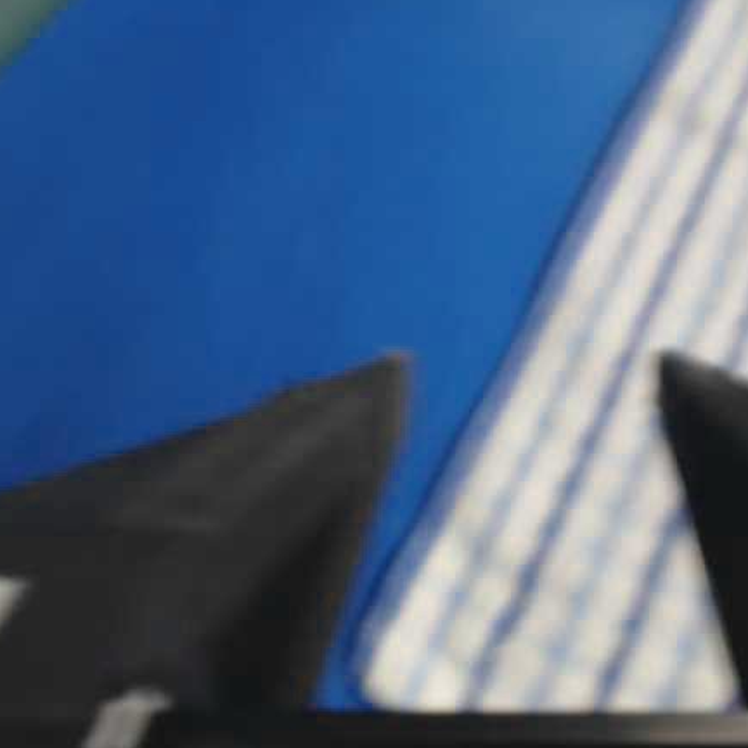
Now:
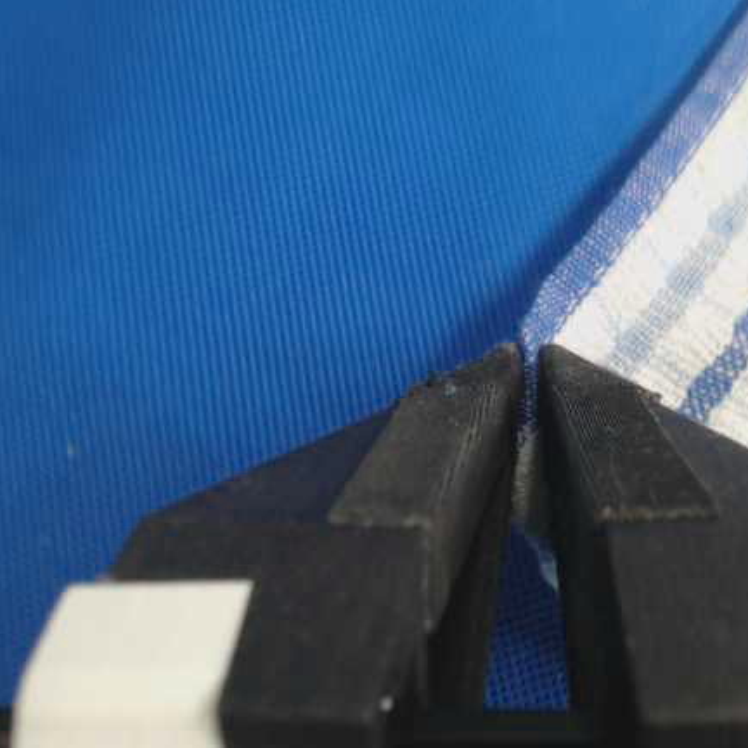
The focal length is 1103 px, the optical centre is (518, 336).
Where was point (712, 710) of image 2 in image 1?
on the gripper
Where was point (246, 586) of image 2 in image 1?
on the gripper
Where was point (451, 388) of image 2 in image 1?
on the gripper
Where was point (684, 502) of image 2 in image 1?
on the gripper
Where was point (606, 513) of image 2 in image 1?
on the gripper
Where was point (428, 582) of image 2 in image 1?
on the gripper
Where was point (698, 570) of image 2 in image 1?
on the gripper
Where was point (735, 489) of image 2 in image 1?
on the gripper
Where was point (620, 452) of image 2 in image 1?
on the gripper
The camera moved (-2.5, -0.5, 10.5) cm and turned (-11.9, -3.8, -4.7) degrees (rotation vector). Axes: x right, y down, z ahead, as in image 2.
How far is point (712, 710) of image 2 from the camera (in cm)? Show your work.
Same point in image 1: it moves with the camera, so can't triangulate
Depth by eye ~ 6.9 cm
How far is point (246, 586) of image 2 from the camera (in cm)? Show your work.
Same point in image 1: it moves with the camera, so can't triangulate
Depth by eye ~ 7.8 cm
